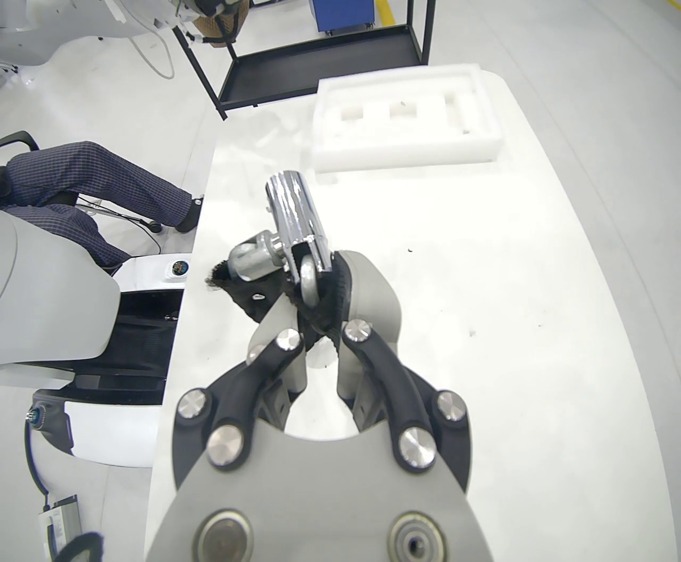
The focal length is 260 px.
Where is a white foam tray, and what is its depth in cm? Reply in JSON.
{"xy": [417, 116], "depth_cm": 42.0}
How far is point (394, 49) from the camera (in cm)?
93.9
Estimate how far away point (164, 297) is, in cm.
76.8
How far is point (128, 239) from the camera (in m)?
1.354
